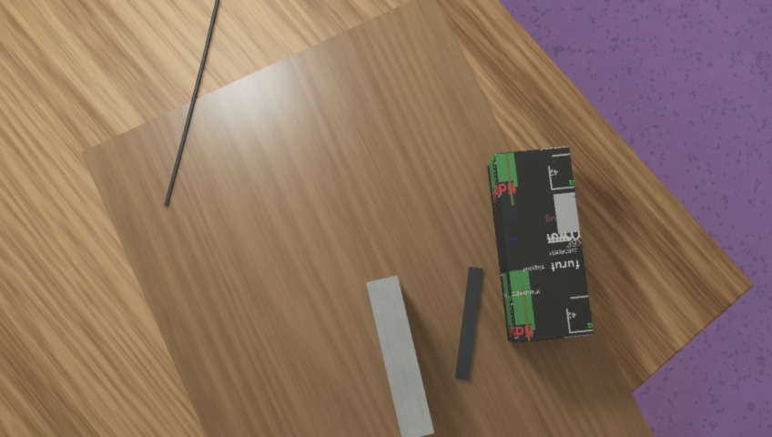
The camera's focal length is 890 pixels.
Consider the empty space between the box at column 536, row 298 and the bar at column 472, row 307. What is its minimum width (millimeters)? 15
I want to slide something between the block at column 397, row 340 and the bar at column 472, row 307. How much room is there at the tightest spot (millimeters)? 30
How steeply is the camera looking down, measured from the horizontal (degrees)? 83
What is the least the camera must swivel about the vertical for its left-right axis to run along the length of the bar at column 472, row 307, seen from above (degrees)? 82
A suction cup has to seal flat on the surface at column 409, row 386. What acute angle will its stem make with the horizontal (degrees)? 90
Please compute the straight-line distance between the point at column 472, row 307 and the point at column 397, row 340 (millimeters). 104
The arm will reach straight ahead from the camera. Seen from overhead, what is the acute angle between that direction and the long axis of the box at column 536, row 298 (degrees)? 3
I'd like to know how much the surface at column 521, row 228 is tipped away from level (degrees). 0
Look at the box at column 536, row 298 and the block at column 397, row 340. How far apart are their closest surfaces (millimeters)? 83
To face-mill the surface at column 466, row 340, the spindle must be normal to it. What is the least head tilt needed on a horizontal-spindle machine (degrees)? 90
